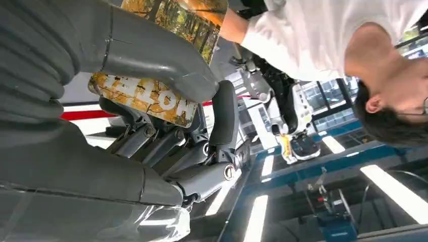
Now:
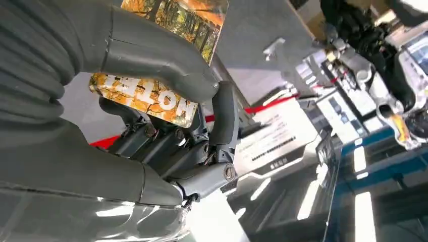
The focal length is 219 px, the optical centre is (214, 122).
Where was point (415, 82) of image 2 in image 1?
[299, 110]
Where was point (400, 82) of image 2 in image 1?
[290, 108]
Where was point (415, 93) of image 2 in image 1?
[298, 119]
